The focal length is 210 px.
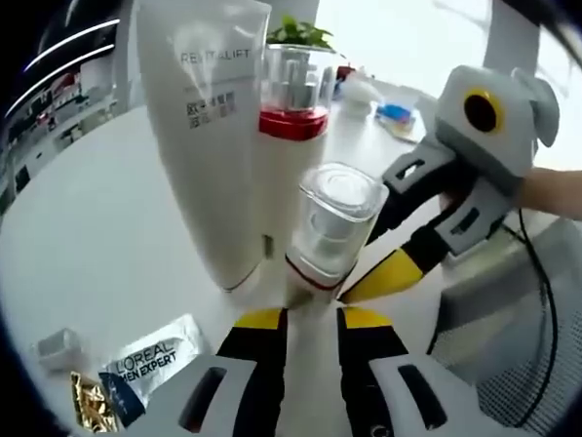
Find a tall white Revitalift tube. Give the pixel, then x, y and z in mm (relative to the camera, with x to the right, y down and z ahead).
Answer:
(207, 145), at (-30, -25, 65)

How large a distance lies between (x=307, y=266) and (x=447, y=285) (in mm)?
186

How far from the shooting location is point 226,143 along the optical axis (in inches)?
2.84

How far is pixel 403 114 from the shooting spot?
0.566 metres

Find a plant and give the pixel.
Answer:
(300, 30)

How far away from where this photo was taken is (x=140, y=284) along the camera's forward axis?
148mm

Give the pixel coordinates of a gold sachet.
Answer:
[92,401]

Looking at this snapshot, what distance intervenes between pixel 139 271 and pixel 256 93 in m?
0.187

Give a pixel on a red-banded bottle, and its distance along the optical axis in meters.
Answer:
(290, 136), 0.095 meters

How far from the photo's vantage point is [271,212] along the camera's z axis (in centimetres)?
12.3

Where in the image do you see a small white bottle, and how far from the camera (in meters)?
[331, 225], 0.077 meters

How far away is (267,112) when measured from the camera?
0.093 metres

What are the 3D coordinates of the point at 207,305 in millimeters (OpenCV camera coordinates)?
(-68, 70, 146)

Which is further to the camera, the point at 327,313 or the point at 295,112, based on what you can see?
the point at 327,313

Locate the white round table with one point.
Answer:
[80,233]

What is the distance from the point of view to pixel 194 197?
0.242 feet

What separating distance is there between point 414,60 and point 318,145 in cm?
225.8

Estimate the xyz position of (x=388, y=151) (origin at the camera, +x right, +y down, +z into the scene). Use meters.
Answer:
(0.213, -0.148, 0.403)

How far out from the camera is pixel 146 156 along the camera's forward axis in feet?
1.023

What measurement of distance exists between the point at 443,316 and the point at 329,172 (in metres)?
0.183

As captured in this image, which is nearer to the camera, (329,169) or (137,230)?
(329,169)

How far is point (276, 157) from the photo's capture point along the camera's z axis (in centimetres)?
10.1

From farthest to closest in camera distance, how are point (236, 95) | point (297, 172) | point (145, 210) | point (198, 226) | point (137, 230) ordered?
point (145, 210) → point (137, 230) → point (297, 172) → point (198, 226) → point (236, 95)
